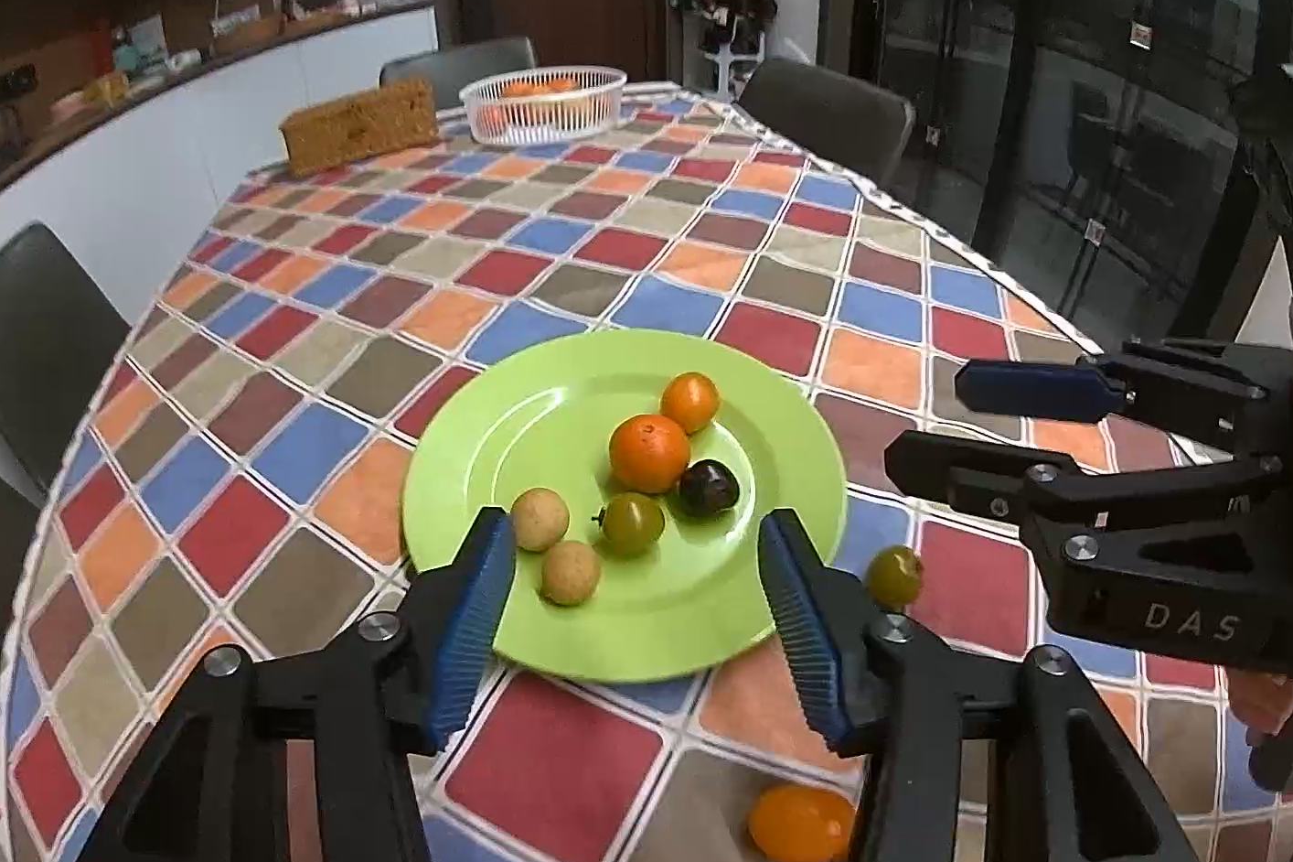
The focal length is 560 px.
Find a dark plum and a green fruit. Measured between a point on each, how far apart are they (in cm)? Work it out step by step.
Dark plum: pixel (708, 489), depth ≈ 25.3 cm
Green fruit: pixel (632, 522), depth ≈ 23.8 cm
Offset across the image ≈ 3.7 cm
Depth offset = 25.3 - 23.8 = 1.5 cm
Total distance = √(offset across the image² + depth offset²) = √(3.7² + 1.5²) = 4.0 cm
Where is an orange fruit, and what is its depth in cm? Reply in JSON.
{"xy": [801, 824], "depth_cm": 13.6}
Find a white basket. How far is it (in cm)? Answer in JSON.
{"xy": [543, 100], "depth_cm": 68.0}
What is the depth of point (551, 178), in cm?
63.2
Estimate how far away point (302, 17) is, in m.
1.342
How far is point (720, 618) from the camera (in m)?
0.213
